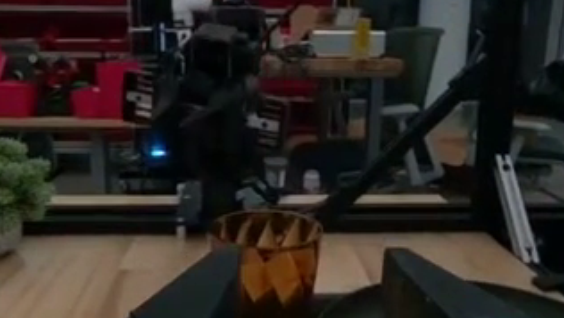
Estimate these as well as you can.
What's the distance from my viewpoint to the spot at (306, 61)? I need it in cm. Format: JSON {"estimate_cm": 242.5}
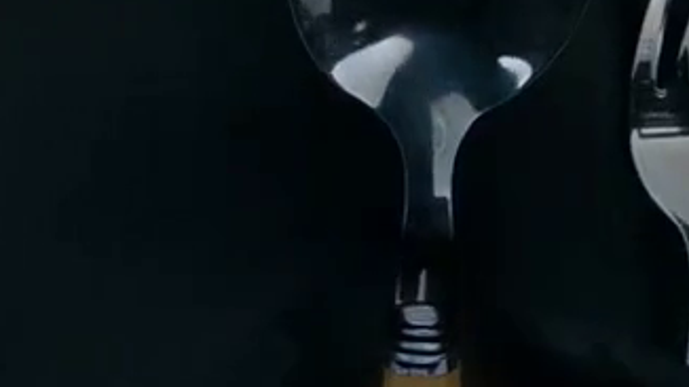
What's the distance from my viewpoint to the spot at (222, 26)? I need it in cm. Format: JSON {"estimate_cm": 11.0}
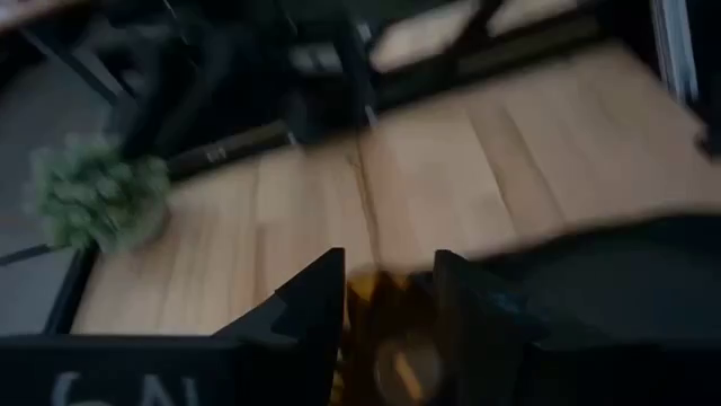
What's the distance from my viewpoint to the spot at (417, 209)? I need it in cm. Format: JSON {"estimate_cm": 36.5}
